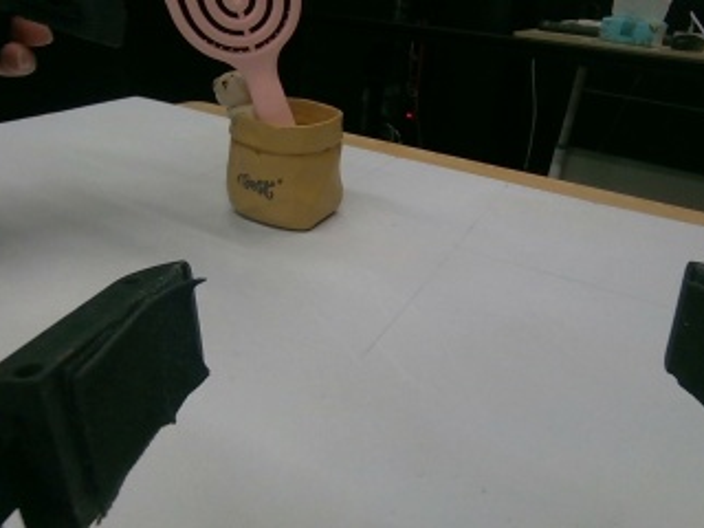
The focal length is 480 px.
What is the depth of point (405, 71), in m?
1.964
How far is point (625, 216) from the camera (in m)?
0.402
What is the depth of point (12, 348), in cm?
22.1
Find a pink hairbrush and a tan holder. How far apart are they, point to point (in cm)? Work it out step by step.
Pink hairbrush: pixel (240, 25), depth ≈ 28.7 cm
Tan holder: pixel (284, 177), depth ≈ 31.8 cm
Gap in the image plane ≈ 8.8 cm
Depth gap = 31.8 − 28.7 = 3.1 cm
Straight-line distance = √(gap in the image plane² + depth gap²) = √(8.8² + 3.1²) = 9.3 cm
